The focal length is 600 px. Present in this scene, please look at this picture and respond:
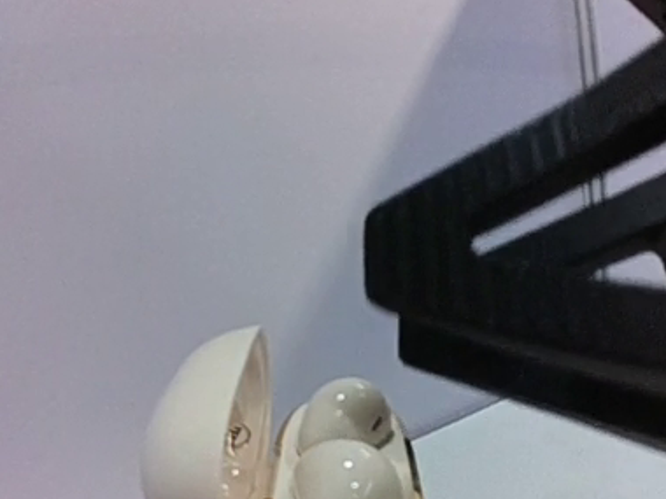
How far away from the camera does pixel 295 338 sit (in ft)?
2.156

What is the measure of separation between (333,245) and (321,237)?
0.73 inches

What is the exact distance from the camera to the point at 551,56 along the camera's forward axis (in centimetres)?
84.6

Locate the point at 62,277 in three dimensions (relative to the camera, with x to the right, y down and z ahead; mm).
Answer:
(-252, 25, 517)

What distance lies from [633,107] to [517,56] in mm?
809

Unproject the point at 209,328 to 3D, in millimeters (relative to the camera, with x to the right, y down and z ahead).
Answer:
(-127, 80, 601)

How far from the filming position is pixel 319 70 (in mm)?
637

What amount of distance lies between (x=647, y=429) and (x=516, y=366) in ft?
0.087

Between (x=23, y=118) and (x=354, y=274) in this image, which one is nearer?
(x=23, y=118)

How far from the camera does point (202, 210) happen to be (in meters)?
0.586

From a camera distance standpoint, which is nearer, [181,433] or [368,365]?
[181,433]

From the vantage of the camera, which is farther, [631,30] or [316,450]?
[631,30]

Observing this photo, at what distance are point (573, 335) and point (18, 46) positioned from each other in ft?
1.795

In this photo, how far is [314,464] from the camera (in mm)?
73

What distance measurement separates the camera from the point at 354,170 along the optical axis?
26.63 inches

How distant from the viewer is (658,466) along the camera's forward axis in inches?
23.51

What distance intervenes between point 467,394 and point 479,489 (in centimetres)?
20.5

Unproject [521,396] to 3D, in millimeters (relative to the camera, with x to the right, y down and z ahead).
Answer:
(33, 26, 99)

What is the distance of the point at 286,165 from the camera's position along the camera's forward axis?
0.629 metres

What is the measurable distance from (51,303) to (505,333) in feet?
1.727

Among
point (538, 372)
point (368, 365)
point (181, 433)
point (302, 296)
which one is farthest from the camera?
point (368, 365)

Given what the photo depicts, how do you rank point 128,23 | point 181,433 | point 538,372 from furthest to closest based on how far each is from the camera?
point 128,23, point 538,372, point 181,433

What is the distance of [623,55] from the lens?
2.737 feet
